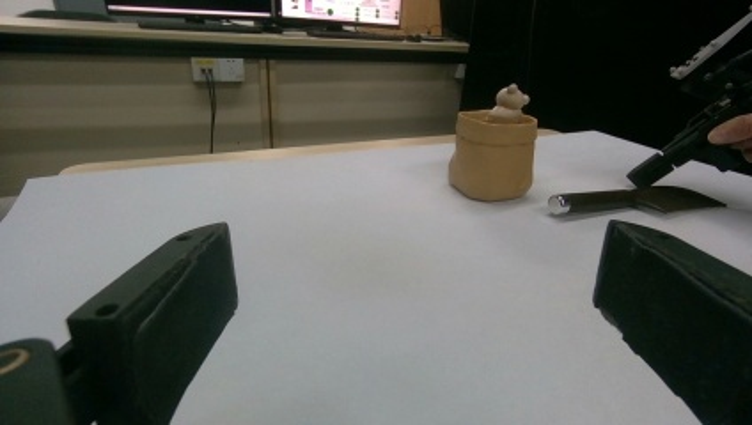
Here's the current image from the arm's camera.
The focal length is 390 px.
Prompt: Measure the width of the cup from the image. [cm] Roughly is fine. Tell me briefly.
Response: In reality, the cup is 8 cm wide.

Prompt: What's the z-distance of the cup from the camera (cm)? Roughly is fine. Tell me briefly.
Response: The distance from the camera to the cup is 36 cm.

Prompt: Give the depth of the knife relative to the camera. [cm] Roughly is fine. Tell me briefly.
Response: The knife lies at roughly 39 cm from the camera.

